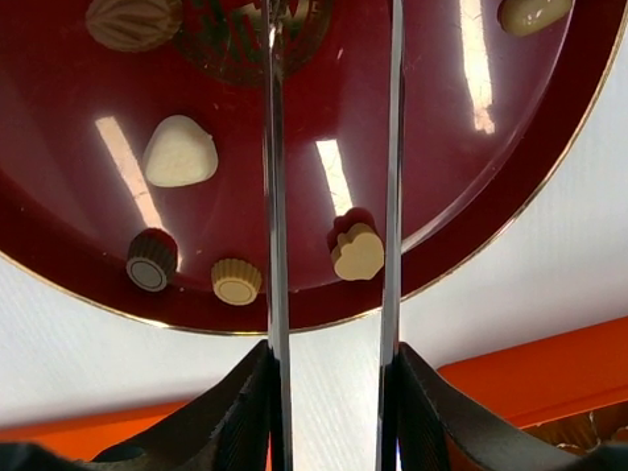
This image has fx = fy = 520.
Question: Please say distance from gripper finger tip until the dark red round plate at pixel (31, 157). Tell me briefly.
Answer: I estimate 17.4 cm.

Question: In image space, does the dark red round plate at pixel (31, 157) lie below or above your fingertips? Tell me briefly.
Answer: The dark red round plate at pixel (31, 157) appears above the fingertips in the image.

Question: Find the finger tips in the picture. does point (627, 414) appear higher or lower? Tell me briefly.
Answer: Point (627, 414) is lower in the picture.

